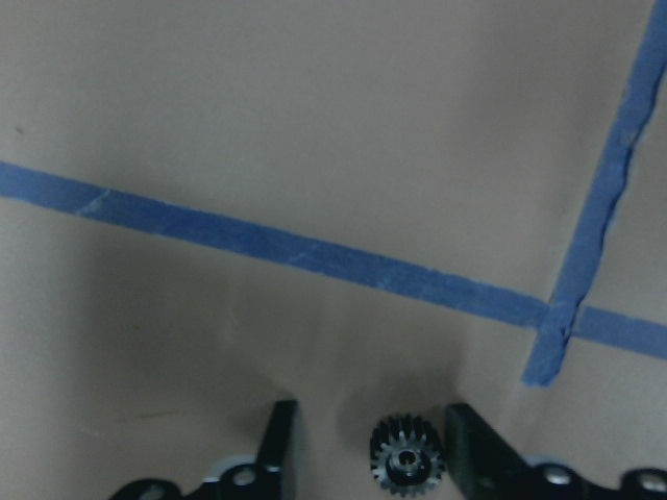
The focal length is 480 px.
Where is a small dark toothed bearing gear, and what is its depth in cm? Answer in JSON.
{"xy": [406, 450], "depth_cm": 14.5}
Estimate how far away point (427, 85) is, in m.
0.130
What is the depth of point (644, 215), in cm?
13.4
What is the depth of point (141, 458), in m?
0.157
